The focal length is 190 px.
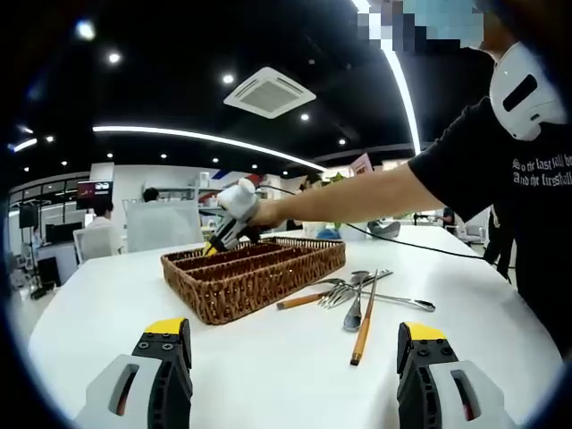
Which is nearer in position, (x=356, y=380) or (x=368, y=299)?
(x=356, y=380)

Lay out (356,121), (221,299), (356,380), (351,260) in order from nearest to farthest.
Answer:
(356,380) < (221,299) < (351,260) < (356,121)

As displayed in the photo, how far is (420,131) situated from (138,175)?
629.5cm

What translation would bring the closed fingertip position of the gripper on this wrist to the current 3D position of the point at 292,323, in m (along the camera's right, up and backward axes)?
(-0.001, -0.051, -0.069)

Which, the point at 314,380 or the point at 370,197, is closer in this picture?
the point at 314,380

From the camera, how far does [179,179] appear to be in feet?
12.768

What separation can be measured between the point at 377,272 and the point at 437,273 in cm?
13.0

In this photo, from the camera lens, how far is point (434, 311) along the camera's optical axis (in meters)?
0.170

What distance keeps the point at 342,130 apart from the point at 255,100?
6.966 ft

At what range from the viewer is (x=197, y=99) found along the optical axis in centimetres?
199.5

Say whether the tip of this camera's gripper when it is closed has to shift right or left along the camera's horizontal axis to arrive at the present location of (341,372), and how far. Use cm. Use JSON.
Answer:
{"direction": "right", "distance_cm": 3.8}

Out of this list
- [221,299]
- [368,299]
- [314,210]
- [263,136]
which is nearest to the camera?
[221,299]

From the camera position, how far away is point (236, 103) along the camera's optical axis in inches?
77.46

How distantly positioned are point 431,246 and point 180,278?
2.400ft

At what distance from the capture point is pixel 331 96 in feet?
7.533

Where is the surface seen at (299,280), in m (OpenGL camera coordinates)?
(0.006, -0.076, -0.290)

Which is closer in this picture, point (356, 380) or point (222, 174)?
point (356, 380)

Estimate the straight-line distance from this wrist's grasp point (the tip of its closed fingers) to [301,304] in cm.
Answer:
12.3

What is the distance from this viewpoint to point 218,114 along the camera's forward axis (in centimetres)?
252.7

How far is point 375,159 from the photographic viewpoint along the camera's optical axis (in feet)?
14.882

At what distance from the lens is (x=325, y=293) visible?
259mm

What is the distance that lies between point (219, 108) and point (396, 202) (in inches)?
124.03

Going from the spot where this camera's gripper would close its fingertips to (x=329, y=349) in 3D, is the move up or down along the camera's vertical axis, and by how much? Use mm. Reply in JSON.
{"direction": "down", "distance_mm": 55}

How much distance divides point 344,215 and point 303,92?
2.294 metres

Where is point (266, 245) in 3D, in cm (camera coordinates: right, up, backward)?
(-7.2, -3.3, -46.3)

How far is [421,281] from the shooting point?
26.9 cm

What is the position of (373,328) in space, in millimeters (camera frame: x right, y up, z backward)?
(81, -101, -168)
